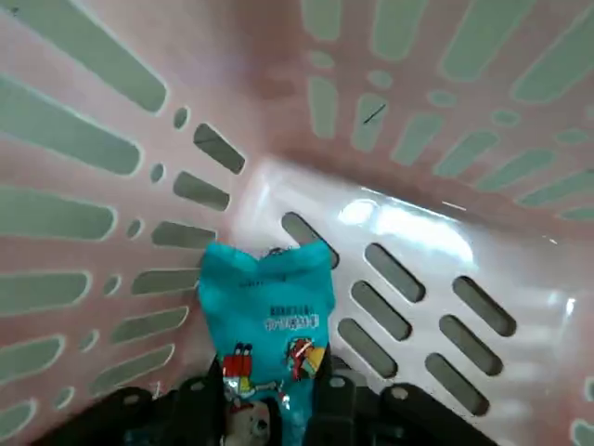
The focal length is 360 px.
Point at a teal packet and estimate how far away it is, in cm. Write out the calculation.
Location: (266, 306)
Opposite edges: (214, 346), (327, 343)
Span in pixels = sqrt((327 - 214)**2 + (346 - 343)**2) = 113 px
True span ~ 3.5 cm
Depth = focal length * true span / span in pixels = 360 * 3.5 / 113 = 11.2 cm
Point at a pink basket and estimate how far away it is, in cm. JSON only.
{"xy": [170, 125], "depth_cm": 9.2}
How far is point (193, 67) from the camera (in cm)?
8.8
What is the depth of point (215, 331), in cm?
11.1
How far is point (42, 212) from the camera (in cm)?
6.4
